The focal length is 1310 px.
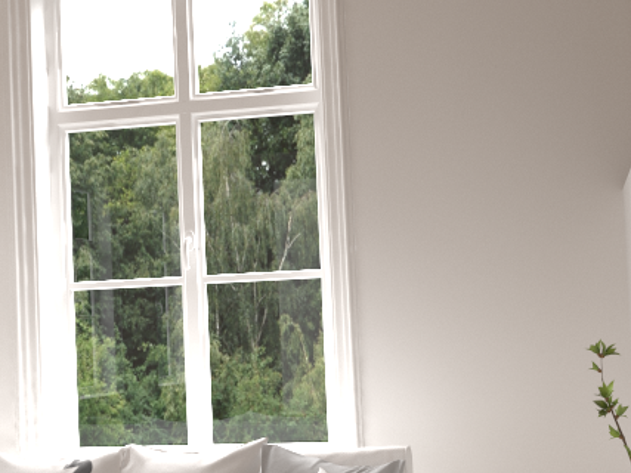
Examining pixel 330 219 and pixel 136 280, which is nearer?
pixel 330 219

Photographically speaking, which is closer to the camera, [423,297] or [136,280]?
[423,297]

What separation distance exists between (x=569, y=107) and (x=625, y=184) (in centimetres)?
43

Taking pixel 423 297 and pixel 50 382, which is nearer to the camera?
pixel 423 297

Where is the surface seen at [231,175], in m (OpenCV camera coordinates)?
(-0.30, -0.22, 4.72)

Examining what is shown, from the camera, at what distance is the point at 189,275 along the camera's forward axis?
185 inches

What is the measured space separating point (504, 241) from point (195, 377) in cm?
120

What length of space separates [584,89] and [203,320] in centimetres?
154

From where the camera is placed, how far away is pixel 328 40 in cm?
449

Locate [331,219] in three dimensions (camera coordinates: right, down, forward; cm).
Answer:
(5, -6, 445)

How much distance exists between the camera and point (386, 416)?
435 centimetres

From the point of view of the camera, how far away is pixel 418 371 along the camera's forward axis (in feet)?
14.2

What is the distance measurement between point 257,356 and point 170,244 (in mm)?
520

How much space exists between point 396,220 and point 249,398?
0.85 meters

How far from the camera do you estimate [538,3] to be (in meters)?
4.34

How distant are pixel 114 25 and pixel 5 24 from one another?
40 centimetres

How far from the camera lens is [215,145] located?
4.74 meters

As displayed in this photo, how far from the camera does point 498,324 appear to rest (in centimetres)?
430

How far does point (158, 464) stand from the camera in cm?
382

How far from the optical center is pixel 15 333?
4604mm

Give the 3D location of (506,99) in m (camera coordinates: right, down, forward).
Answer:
(0.62, -0.45, 4.34)
